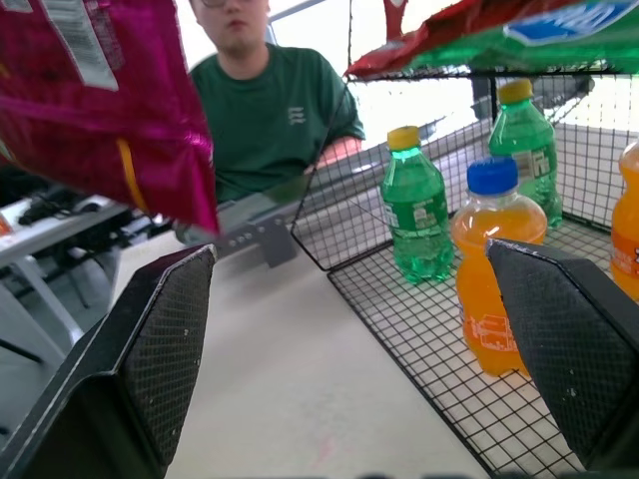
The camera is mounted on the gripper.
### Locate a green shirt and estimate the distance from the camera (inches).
275,114, 38 in

